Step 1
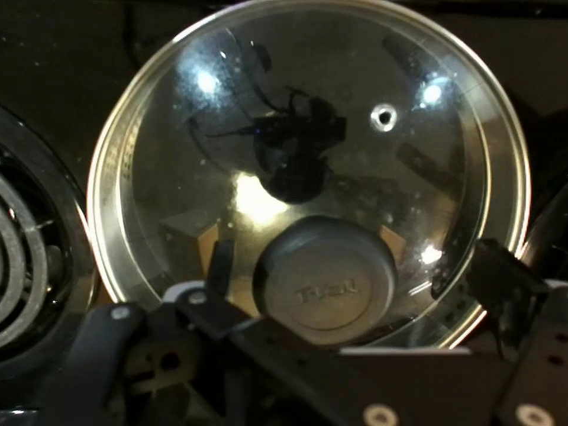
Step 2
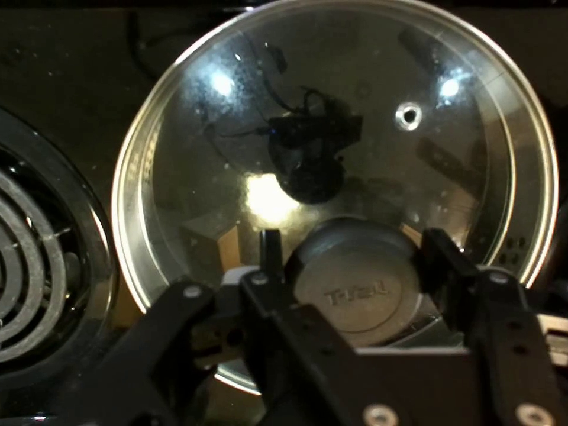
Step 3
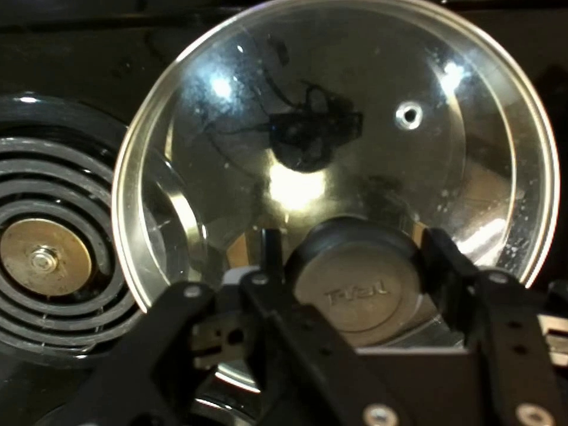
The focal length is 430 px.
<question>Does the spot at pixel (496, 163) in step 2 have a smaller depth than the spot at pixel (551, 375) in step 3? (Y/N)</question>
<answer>N</answer>
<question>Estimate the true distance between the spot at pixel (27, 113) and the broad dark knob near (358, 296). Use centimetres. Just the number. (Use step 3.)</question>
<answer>19.8</answer>
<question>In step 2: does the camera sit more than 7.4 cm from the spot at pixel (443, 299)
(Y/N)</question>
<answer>Y</answer>
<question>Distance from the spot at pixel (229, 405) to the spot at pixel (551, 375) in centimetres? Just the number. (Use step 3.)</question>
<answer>27.2</answer>
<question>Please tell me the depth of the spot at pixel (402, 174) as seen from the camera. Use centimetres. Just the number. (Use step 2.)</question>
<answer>22.7</answer>
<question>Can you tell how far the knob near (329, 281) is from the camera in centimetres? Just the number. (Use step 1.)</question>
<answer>15.8</answer>
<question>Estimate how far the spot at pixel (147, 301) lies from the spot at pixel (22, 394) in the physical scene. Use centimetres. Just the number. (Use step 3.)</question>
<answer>18.5</answer>
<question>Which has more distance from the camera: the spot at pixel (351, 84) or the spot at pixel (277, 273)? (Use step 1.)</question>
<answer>spot at pixel (351, 84)</answer>
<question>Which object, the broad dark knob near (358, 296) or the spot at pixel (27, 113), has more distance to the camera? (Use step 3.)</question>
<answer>spot at pixel (27, 113)</answer>
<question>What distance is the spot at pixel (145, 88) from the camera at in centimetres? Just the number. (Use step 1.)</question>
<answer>19.4</answer>
